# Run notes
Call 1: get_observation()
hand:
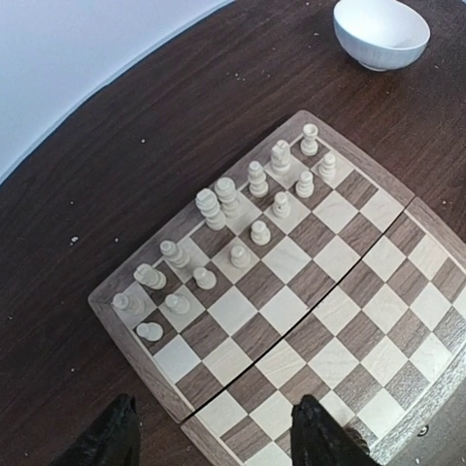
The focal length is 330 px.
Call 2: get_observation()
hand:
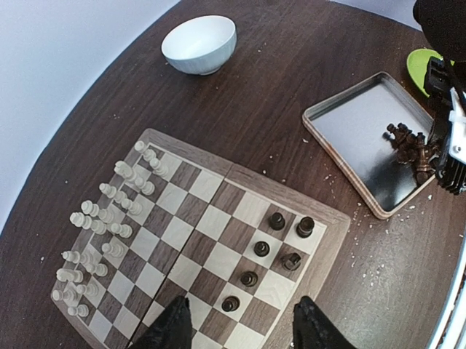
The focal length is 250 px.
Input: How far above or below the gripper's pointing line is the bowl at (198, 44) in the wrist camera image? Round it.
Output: Nudge it 15 centimeters up.
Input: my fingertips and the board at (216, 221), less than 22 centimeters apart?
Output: yes
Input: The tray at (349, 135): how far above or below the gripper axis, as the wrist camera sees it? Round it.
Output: Approximately 2 centimeters up.
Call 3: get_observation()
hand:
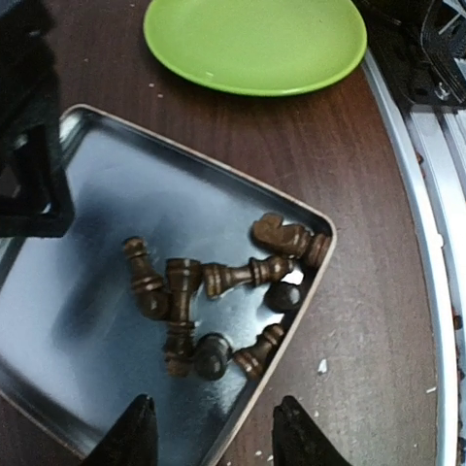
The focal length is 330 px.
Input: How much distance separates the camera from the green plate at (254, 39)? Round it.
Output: Around 19 centimeters.
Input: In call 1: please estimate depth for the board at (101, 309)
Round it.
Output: Depth: 29 centimeters.
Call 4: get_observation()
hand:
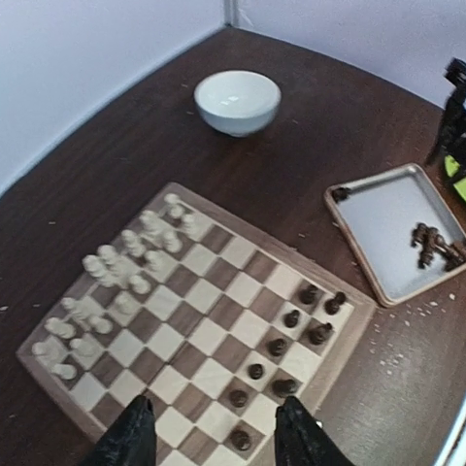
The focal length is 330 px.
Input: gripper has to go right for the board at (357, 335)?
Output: yes
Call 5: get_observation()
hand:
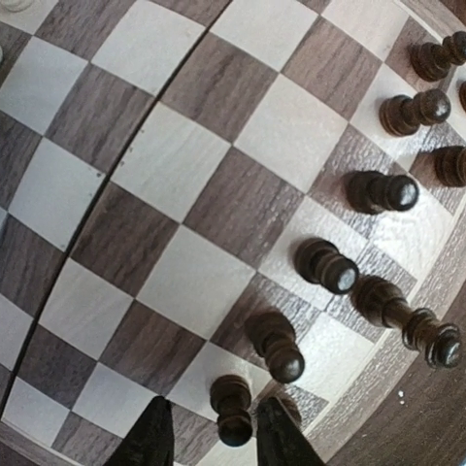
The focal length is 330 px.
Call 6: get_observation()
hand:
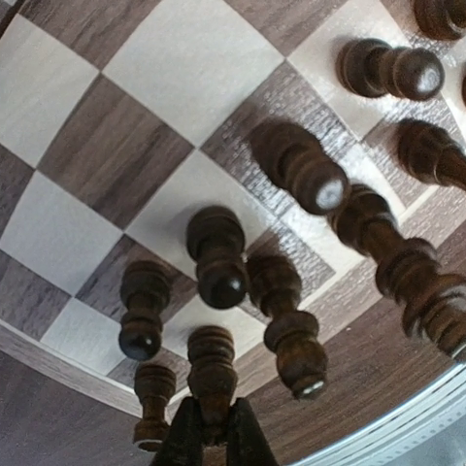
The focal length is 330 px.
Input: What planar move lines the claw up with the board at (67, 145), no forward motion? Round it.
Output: Move 4 centimeters to the left and 8 centimeters up.
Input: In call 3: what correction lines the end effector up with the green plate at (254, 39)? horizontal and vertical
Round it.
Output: Shift it 3 centimeters to the right and 13 centimeters up.
